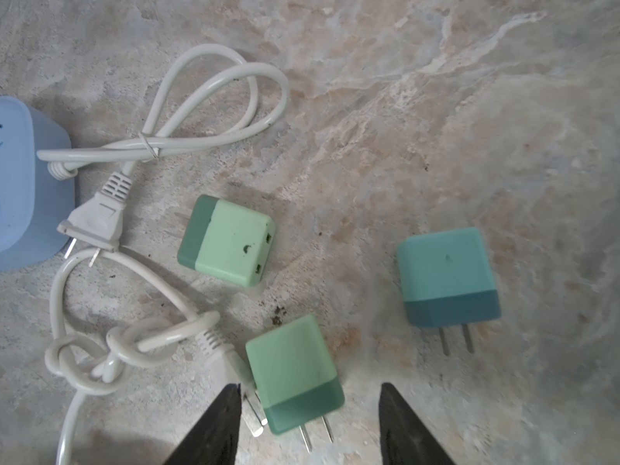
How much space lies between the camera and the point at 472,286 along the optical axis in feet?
0.44

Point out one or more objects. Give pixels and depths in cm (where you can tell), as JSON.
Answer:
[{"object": "pale green plug", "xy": [230, 241], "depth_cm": 14.4}, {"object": "teal plug", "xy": [447, 273], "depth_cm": 13.5}, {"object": "white cord plug", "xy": [226, 359]}, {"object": "stone floor", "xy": [508, 120], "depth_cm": 18.0}]

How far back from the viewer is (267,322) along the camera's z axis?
0.16m

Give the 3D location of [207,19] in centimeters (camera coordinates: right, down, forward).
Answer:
(-7.9, -15.1, 20.8)

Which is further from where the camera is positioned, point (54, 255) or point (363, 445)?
point (54, 255)

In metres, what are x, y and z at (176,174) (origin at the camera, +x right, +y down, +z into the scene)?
(-0.094, -0.037, 0.183)

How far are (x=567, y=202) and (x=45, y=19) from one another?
0.40m

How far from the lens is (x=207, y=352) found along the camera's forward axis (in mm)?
140

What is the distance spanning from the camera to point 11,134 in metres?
0.16

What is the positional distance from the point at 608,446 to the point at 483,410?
0.07 m

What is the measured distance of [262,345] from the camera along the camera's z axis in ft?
0.44

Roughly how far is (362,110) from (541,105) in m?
0.12

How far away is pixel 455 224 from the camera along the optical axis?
16.7cm

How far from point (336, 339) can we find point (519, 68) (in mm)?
208

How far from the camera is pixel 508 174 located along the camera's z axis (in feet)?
0.56

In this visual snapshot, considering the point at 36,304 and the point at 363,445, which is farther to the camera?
the point at 36,304

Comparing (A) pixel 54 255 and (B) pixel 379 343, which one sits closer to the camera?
(B) pixel 379 343

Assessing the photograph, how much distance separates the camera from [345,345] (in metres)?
0.15
